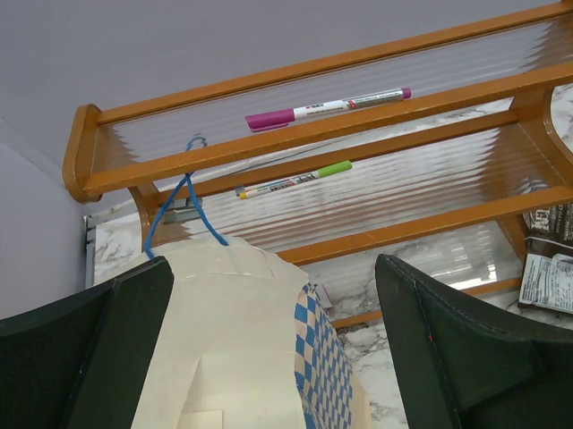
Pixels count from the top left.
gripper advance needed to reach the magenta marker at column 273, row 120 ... 177 mm
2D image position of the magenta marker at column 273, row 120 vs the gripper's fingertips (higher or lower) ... higher
